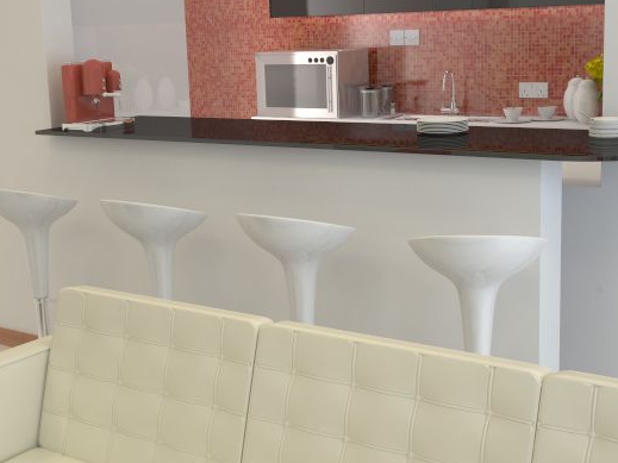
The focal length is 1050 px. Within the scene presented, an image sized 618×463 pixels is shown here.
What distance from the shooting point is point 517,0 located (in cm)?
659

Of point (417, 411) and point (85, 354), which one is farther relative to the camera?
point (85, 354)

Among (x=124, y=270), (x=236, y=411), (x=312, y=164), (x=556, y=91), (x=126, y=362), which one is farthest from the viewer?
(x=556, y=91)

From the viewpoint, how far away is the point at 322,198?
4.32 m

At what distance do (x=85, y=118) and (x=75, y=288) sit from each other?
2.03 metres

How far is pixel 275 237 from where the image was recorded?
379 cm

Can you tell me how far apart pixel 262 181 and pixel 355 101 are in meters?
3.17

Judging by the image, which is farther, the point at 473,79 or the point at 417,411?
the point at 473,79

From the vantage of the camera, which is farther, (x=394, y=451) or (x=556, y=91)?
(x=556, y=91)

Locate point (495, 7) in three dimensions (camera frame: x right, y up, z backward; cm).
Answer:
(117, 141, -668)

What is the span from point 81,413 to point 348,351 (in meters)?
0.95

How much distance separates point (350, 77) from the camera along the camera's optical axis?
24.4 ft

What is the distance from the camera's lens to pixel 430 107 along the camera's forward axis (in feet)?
24.5

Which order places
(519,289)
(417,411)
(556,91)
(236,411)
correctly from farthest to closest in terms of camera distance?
1. (556,91)
2. (519,289)
3. (236,411)
4. (417,411)

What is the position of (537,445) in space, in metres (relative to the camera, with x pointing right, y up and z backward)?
(0.50, -0.47, -2.33)

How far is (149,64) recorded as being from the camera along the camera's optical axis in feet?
19.6

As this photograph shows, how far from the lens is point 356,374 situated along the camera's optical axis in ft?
8.55

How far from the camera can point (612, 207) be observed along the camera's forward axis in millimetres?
4288

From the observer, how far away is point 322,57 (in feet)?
24.1

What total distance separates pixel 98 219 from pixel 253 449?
8.54 ft

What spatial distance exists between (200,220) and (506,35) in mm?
3470

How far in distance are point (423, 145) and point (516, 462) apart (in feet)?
6.00

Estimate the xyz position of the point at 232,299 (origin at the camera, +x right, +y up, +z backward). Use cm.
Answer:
(-34, -30, -470)
